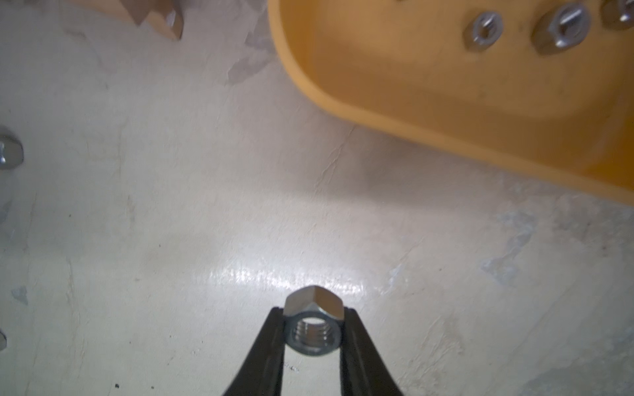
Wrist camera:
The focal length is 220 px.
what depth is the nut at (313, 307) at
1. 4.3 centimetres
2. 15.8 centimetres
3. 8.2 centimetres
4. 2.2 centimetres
3.
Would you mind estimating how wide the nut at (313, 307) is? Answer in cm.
2.2 centimetres.
